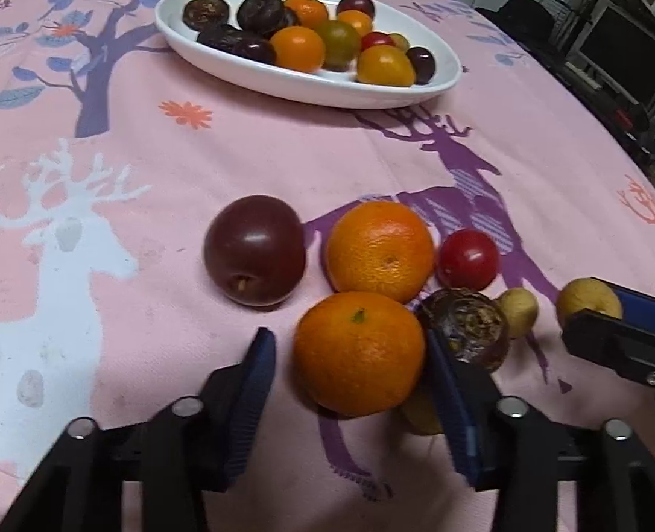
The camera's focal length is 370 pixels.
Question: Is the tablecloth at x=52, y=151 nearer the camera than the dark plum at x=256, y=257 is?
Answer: nope

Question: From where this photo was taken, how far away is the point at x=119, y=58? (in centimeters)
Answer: around 20.8 cm

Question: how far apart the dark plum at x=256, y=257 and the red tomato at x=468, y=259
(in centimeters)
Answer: around 9.1 cm

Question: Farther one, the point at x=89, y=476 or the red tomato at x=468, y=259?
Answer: the red tomato at x=468, y=259

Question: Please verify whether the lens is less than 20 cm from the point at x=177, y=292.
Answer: yep

